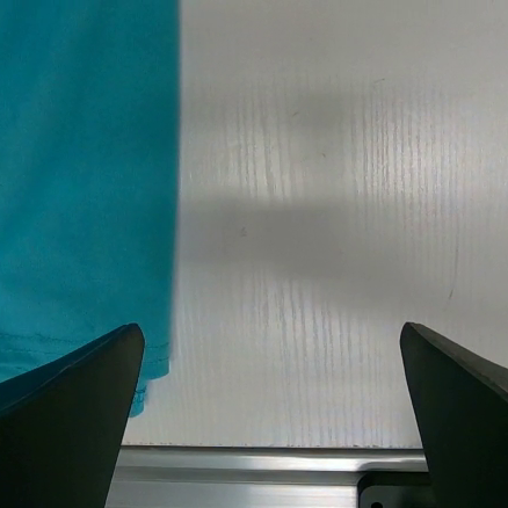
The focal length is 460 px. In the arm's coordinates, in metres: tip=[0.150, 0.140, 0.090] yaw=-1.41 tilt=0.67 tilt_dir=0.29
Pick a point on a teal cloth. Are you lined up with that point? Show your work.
Teal cloth: at (46, 128)
Spot straight below the gripper: (288, 276)
Offset right in the picture ≈ -0.116 m
Offset up in the picture ≈ 0.072 m
Picture right, in the arm's axes = (cos(yaw), sin(yaw)) = (cos(-1.41), sin(-1.41)) = (0.160, -0.987)
Picture up, in the arm's axes = (-sin(yaw), cos(yaw)) = (0.987, 0.160)
Move = offset right · picture right + offset up · picture up = -0.116 · (0.160, -0.987) + 0.072 · (0.987, 0.160) = (0.053, 0.126) m
Target = tip + move = (0.150, 0.140) + (0.053, 0.126) = (0.203, 0.266) m
Distance to move = √(0.053² + 0.126²) = 0.137 m
Lined up (within 0.02 m)? 0.137 ≥ 0.02, so no
